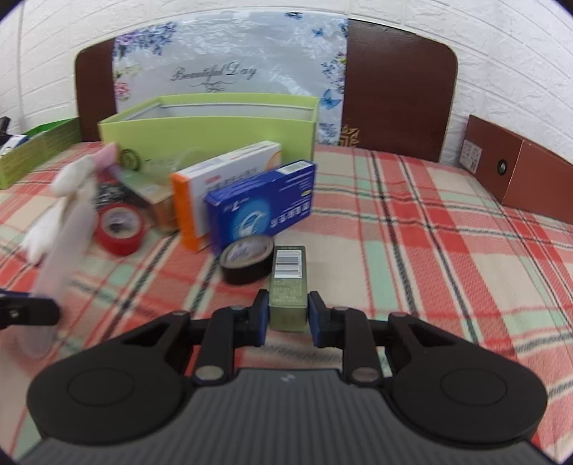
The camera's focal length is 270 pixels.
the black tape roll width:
0.038 m
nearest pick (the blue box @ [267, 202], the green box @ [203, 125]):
the blue box
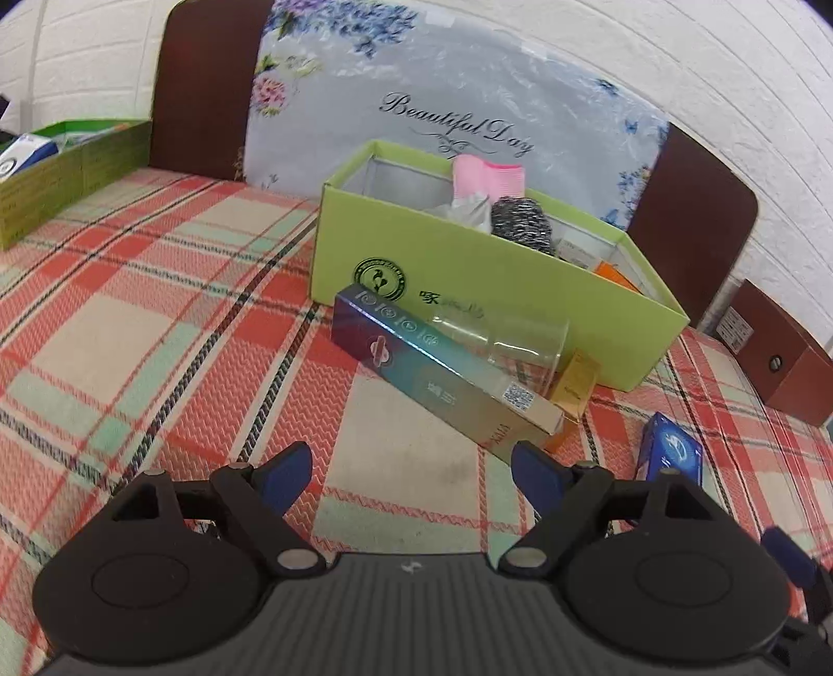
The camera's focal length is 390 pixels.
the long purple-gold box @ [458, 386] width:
0.041 m
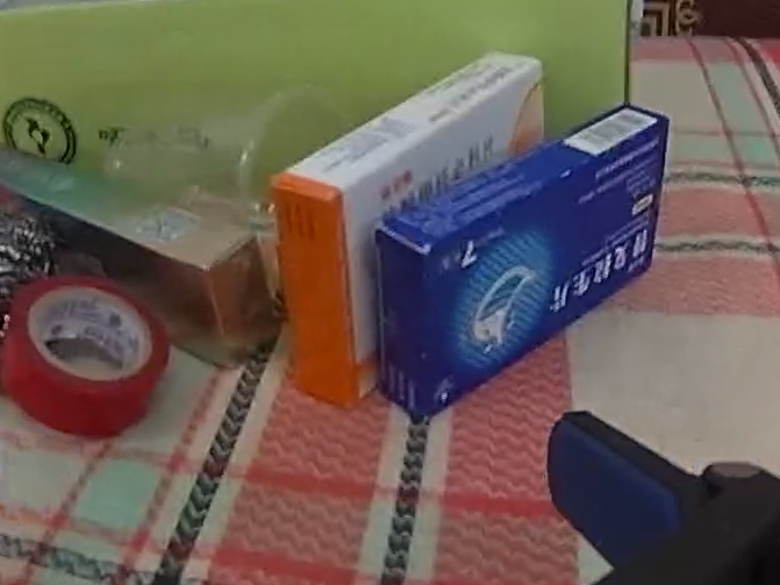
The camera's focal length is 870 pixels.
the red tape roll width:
0.045 m
